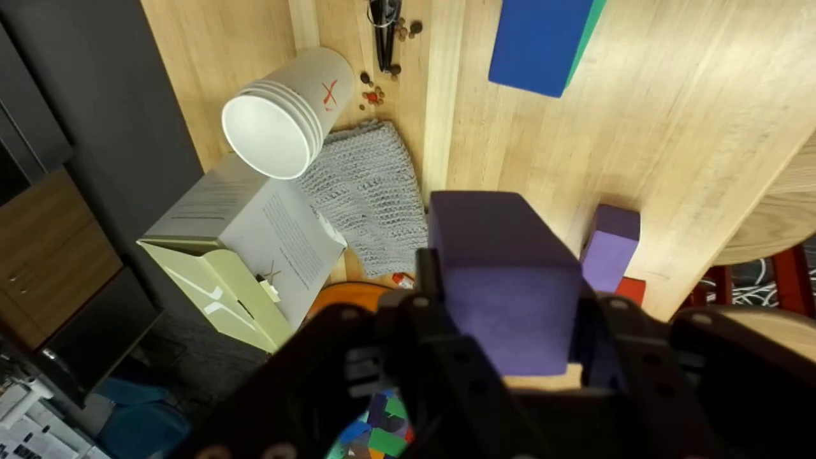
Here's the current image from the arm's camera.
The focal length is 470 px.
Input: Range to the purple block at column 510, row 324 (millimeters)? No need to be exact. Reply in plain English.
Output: That's 131 mm.
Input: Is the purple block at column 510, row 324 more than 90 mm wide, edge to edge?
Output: no
